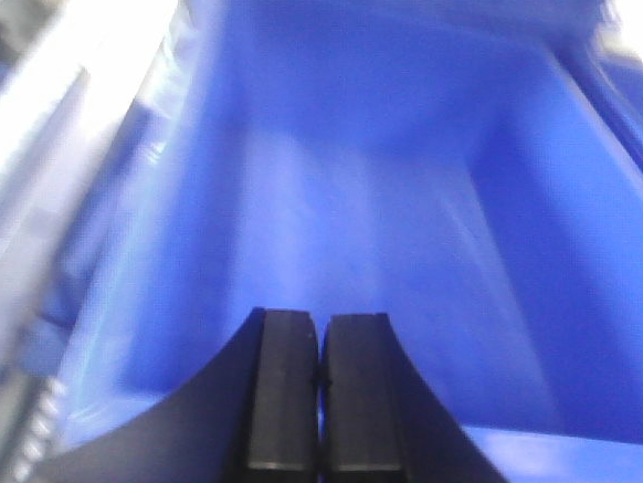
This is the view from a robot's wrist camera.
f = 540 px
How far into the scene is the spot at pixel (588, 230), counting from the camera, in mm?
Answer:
442 millimetres
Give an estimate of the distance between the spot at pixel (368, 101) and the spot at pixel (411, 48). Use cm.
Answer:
7.2 centimetres
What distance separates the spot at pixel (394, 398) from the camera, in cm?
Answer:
9.0 centimetres
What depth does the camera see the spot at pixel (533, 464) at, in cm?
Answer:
23.0 centimetres
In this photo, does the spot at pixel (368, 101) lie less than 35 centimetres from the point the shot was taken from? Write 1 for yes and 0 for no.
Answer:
0
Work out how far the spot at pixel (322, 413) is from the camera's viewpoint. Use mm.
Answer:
91 millimetres
